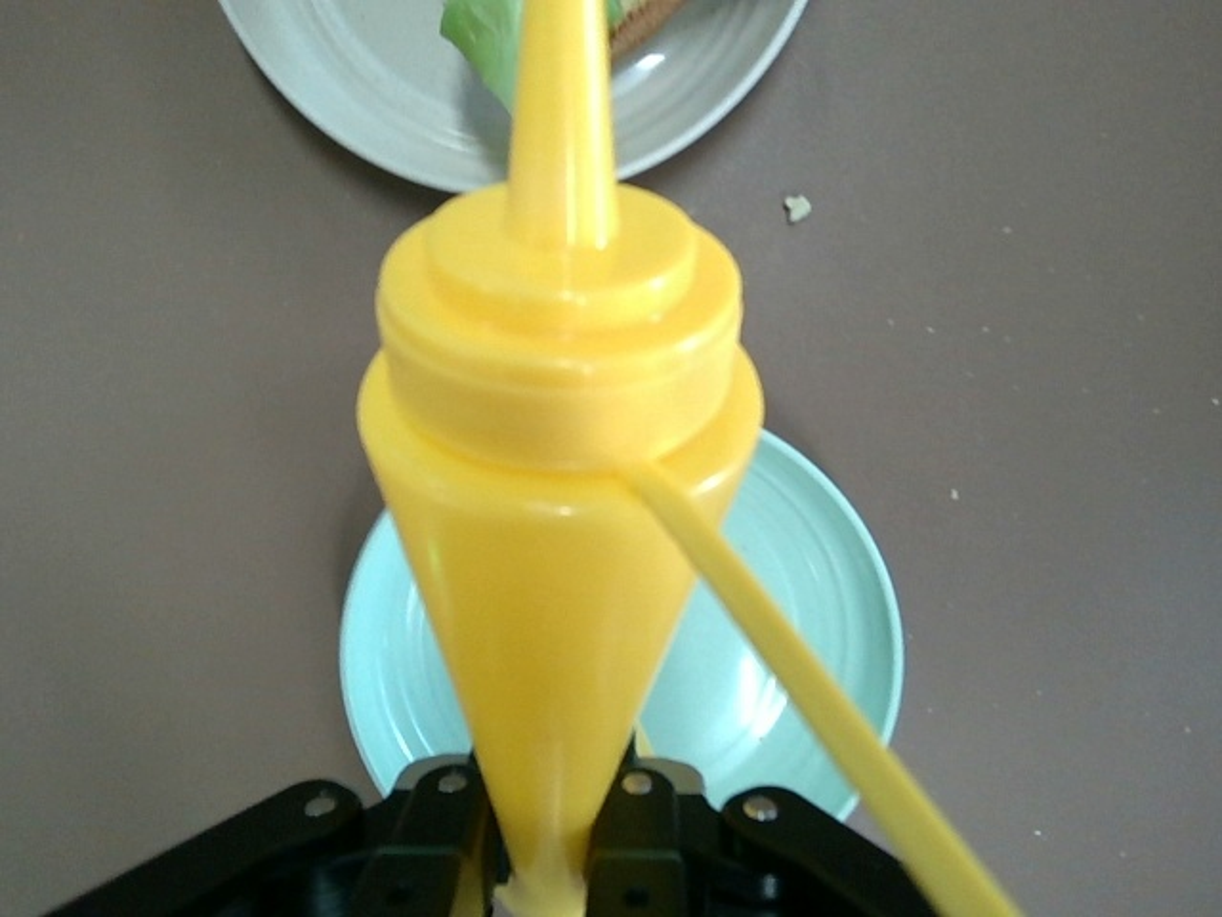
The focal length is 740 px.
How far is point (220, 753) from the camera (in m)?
0.295
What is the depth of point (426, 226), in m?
0.086
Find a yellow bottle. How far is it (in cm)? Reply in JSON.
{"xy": [562, 314], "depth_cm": 7.8}
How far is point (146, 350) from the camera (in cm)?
27.0
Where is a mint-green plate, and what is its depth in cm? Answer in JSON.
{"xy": [718, 715], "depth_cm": 28.5}
